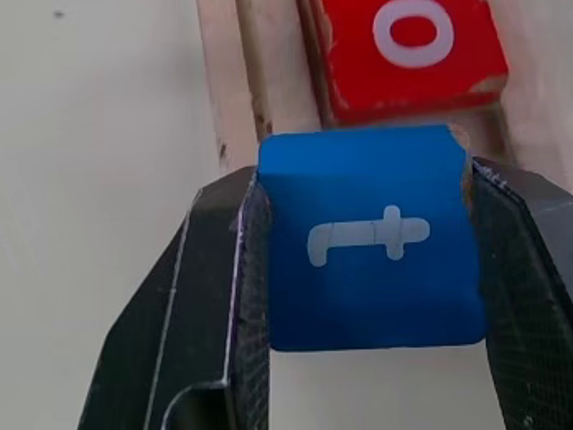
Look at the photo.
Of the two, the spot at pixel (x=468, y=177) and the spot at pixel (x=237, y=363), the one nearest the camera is the spot at pixel (x=237, y=363).
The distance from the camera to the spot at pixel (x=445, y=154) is 0.095 m.
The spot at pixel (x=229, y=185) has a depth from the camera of 0.093 m.
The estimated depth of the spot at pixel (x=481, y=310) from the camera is 0.093 m.
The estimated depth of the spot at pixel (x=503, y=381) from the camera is 0.083 m.
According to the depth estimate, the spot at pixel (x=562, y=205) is 0.075 m from the camera.
